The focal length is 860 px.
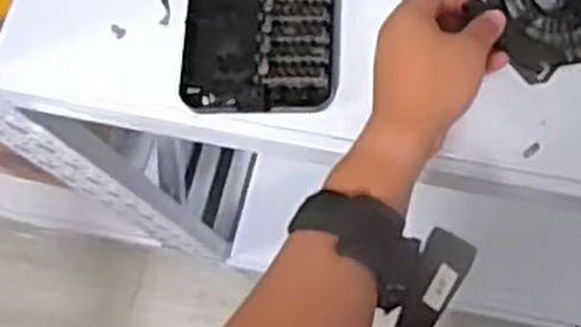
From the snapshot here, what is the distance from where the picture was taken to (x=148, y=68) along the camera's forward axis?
2.169ft

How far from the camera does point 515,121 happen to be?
1.954ft

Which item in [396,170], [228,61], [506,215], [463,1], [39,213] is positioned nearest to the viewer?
[396,170]

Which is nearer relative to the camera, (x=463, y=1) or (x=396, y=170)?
(x=396, y=170)

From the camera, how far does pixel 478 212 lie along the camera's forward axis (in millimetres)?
1250

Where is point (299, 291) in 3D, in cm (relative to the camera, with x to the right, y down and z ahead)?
(0.6, 6.4, 44.6)

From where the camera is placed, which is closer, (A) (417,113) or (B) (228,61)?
(A) (417,113)

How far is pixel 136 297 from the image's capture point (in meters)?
1.542

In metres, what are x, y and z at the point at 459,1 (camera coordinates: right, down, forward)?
(0.113, -0.108, 0.564)

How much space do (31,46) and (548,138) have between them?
399 millimetres

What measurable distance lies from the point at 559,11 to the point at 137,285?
113.0 centimetres

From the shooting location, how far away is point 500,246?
125.9cm

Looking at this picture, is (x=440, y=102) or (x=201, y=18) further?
(x=201, y=18)

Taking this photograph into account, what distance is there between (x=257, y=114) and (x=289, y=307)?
21.0cm

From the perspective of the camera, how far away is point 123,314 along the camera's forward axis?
1.622 m

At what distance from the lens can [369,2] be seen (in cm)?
64.1

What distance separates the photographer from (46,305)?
1.634m

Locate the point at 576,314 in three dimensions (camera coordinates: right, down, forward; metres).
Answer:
(0.428, 0.229, 1.264)

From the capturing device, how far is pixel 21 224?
1609mm

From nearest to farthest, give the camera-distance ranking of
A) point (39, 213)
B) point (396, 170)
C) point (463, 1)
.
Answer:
1. point (396, 170)
2. point (463, 1)
3. point (39, 213)

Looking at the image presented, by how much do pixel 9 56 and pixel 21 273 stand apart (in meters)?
1.023

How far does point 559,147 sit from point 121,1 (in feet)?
1.147

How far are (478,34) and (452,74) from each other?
0.039m
